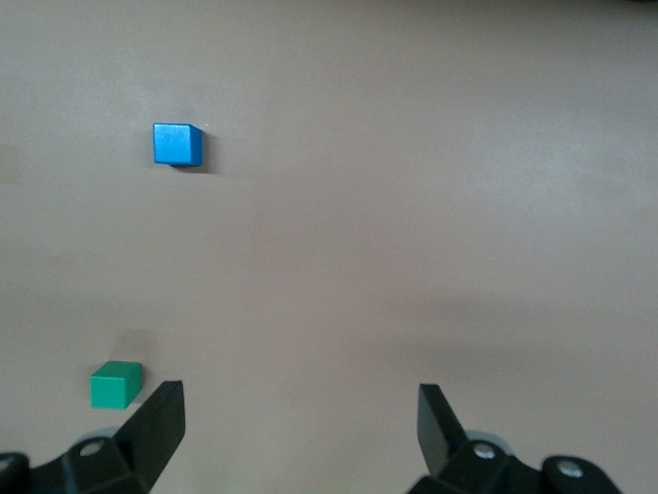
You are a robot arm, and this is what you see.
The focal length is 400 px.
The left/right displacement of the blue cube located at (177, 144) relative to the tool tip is 18.3 cm to the left.
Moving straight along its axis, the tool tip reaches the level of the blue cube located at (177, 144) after 36.4 cm.
